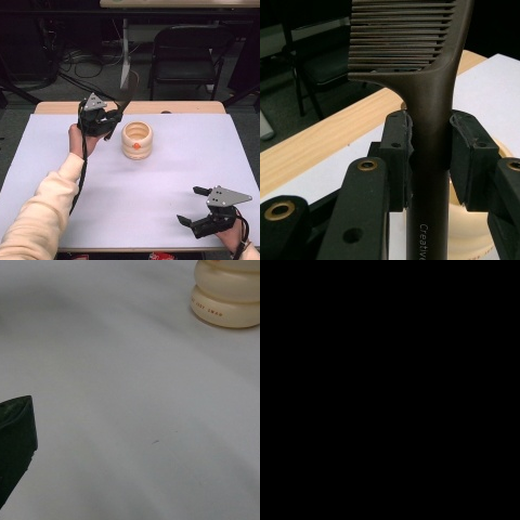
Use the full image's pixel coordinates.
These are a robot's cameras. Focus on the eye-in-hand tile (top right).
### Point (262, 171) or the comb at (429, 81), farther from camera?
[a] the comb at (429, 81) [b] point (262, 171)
[b] point (262, 171)

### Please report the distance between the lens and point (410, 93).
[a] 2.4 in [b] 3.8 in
[b] 3.8 in

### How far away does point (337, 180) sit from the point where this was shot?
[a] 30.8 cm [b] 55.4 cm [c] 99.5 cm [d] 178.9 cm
[a] 30.8 cm

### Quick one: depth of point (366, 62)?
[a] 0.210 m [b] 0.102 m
[b] 0.102 m

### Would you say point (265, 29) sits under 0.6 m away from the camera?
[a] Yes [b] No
[b] No

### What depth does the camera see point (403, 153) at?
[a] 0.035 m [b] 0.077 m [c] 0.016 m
[b] 0.077 m

